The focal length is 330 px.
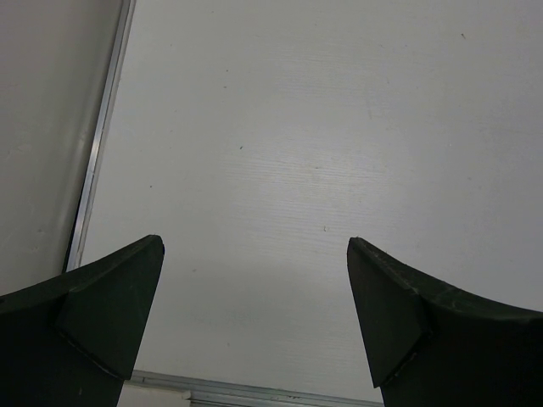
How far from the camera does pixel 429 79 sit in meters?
0.486

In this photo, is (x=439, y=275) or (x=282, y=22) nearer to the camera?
(x=439, y=275)

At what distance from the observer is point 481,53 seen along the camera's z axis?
1.615ft

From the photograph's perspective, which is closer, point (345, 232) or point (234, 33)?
point (345, 232)

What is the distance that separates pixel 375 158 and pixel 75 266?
441 millimetres

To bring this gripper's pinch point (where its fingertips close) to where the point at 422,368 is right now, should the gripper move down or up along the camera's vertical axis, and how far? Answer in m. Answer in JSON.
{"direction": "down", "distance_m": 0.022}

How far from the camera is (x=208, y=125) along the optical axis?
1.571 ft

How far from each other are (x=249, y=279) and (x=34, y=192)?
29.8cm

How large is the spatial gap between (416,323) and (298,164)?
396 millimetres

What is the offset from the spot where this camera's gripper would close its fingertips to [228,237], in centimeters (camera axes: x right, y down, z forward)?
(-4.4, 2.5, 30.2)

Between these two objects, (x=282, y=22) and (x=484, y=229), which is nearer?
(x=484, y=229)

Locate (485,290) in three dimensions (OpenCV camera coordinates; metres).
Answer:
(0.291, 0.110, 0.435)

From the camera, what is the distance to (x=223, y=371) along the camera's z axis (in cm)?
42.3

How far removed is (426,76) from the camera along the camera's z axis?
48.7 cm

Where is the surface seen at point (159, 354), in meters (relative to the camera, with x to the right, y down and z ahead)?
(-0.137, 0.192, 0.428)

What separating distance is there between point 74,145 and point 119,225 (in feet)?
0.464

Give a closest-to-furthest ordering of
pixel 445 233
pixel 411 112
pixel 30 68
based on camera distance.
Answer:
pixel 30 68
pixel 445 233
pixel 411 112

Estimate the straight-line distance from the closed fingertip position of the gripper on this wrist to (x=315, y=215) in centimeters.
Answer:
31.4

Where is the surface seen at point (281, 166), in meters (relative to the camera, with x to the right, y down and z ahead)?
(0.022, -0.056, 0.466)

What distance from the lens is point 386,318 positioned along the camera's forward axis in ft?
0.330

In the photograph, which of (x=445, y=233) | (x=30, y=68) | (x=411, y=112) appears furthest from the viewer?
(x=411, y=112)

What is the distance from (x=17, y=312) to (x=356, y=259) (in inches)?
4.30

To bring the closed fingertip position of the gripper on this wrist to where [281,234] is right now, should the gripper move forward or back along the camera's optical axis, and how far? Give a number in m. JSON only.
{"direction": "forward", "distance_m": 0.301}

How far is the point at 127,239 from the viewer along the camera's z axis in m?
0.454

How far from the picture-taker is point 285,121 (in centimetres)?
47.7

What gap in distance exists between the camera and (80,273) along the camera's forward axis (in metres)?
0.099
